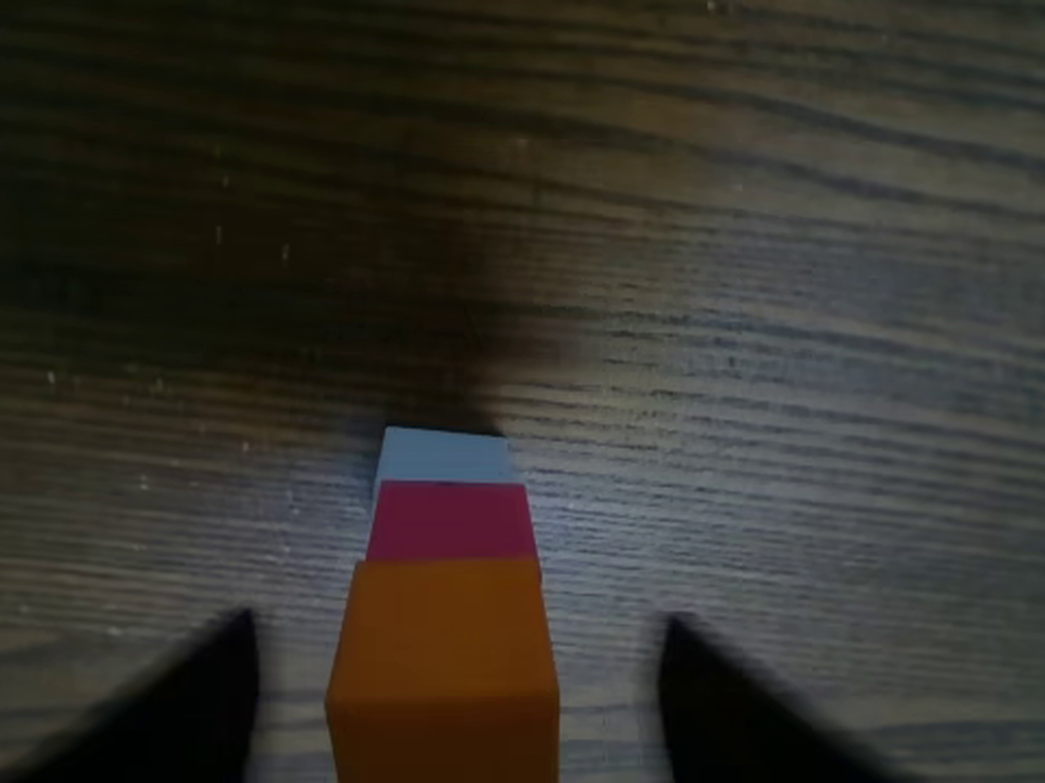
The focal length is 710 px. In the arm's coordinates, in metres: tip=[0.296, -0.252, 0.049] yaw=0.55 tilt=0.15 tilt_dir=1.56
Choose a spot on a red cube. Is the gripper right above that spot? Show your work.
Red cube: at (453, 523)
Going straight down, the gripper lands at: (450, 654)
Offset right in the image ≈ 0.001 m
Offset up in the image ≈ 0.012 m
Image right, in the arm's axes = (cos(yaw), sin(yaw)) = (cos(0.55), sin(0.55)) = (0.853, 0.523)
Image up, in the arm's axes = (-sin(yaw), cos(yaw)) = (-0.523, 0.853)
Move = offset right * image right + offset up * image up = 0.001 * (0.853, 0.523) + 0.012 * (-0.523, 0.853) = (-0.005, 0.011) m
New position = tip + move = (0.296, -0.252) + (-0.005, 0.011) = (0.291, -0.241) m
Length of the move = sqrt((-0.005)^2 + 0.011^2) = 0.012 m
Lined up (within 0.02 m)? 0.012 < 0.02, so yes
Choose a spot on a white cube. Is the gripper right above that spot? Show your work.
White cube: at (445, 455)
Going straight down, the gripper lands at: (450, 654)
Offset right in the image ≈ 0.000 m
Offset up in the image ≈ 0.008 m
Image right, in the arm's axes = (cos(yaw), sin(yaw)) = (cos(0.55), sin(0.55)) = (0.853, 0.523)
Image up, in the arm's axes = (-sin(yaw), cos(yaw)) = (-0.523, 0.853)
Move = offset right * image right + offset up * image up = 0.000 * (0.853, 0.523) + 0.008 * (-0.523, 0.853) = (-0.004, 0.007) m
New position = tip + move = (0.296, -0.252) + (-0.004, 0.007) = (0.292, -0.245) m
Length of the move = sqrt((-0.004)^2 + 0.007^2) = 0.008 m
Lined up (within 0.02 m)? 0.008 < 0.02, so yes
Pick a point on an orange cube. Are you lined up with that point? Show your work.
Orange cube: at (445, 666)
Going straight down, the gripper lands at: (450, 654)
Offset right in the image ≈ 0.000 m
Offset up in the image ≈ 0.011 m
Image right, in the arm's axes = (cos(yaw), sin(yaw)) = (cos(0.55), sin(0.55)) = (0.853, 0.523)
Image up, in the arm's axes = (-sin(yaw), cos(yaw)) = (-0.523, 0.853)
Move = offset right * image right + offset up * image up = 0.000 * (0.853, 0.523) + 0.011 * (-0.523, 0.853) = (-0.006, 0.009) m
New position = tip + move = (0.296, -0.252) + (-0.006, 0.009) = (0.290, -0.243) m
Length of the move = sqrt((-0.006)^2 + 0.009^2) = 0.011 m
Lined up (within 0.02 m)? 0.011 < 0.02, so yes
